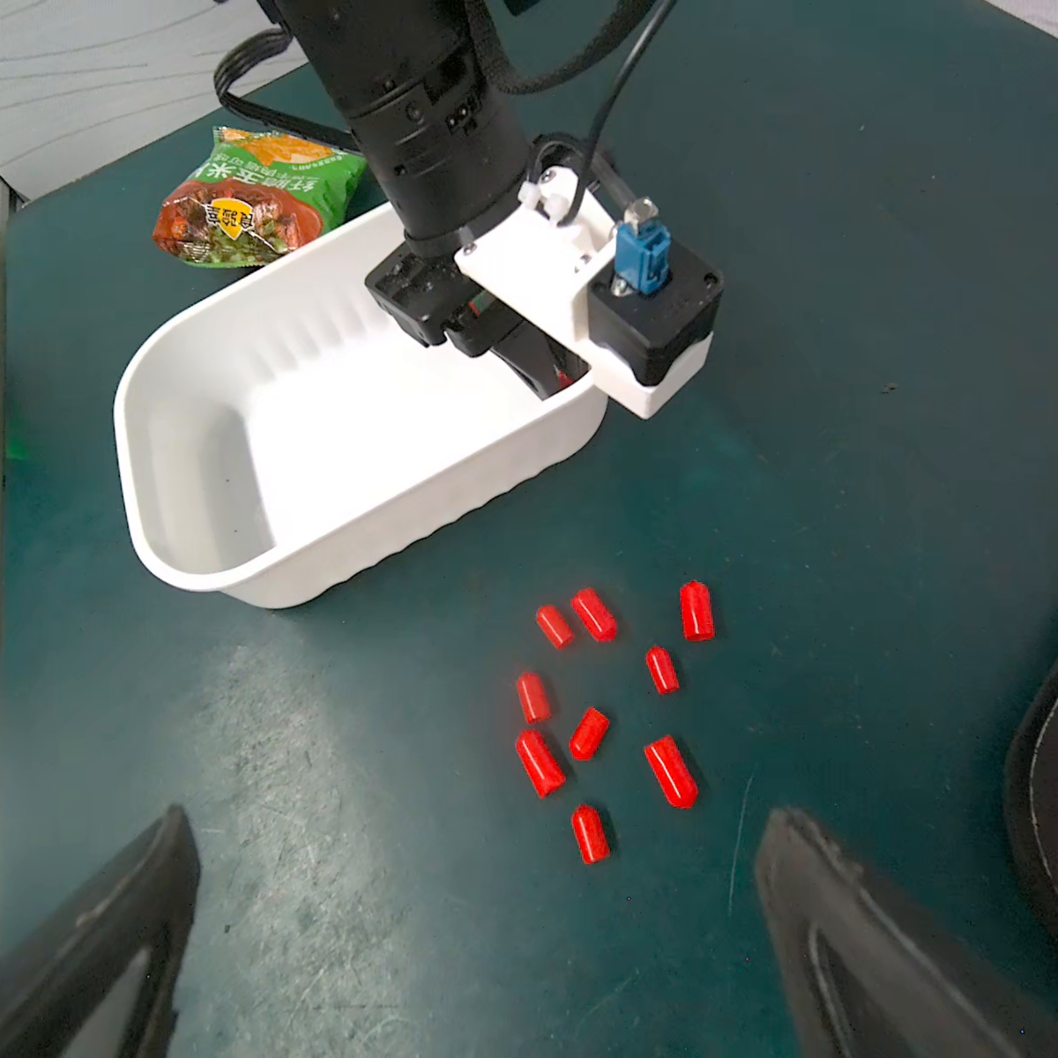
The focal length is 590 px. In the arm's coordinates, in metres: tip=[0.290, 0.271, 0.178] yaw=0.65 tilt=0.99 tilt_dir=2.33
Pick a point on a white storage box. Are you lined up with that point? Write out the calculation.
White storage box: pixel (194, 514)
Going straight down, the gripper lands at: (537, 873)
Gap right in the picture ≈ -0.177 m
Gap up in the picture ≈ 0.157 m
Picture right, in the arm's axes = (cos(yaw), sin(yaw)) = (cos(0.65), sin(0.65)) = (0.796, 0.605)
Picture up, in the arm's axes = (-sin(yaw), cos(yaw)) = (-0.605, 0.796)
Move = gap right × picture right + gap up × picture up = -0.177 × (0.796, 0.605) + 0.157 × (-0.605, 0.796) = (-0.236, 0.018) m
Goal = tip + move = (0.290, 0.271) + (-0.236, 0.018) = (0.054, 0.289) m
Distance to move = √((-0.236)² + 0.018²) = 0.237 m
Lined up (within 0.02 m)? 0.237 ≥ 0.02, so no
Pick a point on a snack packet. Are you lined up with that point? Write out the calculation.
Snack packet: pixel (248, 211)
Going straight down, the gripper lands at: (537, 873)
Gap right in the picture ≈ -0.170 m
Gap up in the picture ≈ 0.354 m
Picture right, in the arm's axes = (cos(yaw), sin(yaw)) = (cos(0.65), sin(0.65)) = (0.796, 0.605)
Picture up, in the arm's axes = (-sin(yaw), cos(yaw)) = (-0.605, 0.796)
Move = gap right × picture right + gap up × picture up = -0.170 × (0.796, 0.605) + 0.354 × (-0.605, 0.796) = (-0.349, 0.179) m
Goal = tip + move = (0.290, 0.271) + (-0.349, 0.179) = (-0.059, 0.450) m
Distance to move = √((-0.349)² + 0.179²) = 0.392 m
Lined up (within 0.02 m)? 0.392 ≥ 0.02, so no
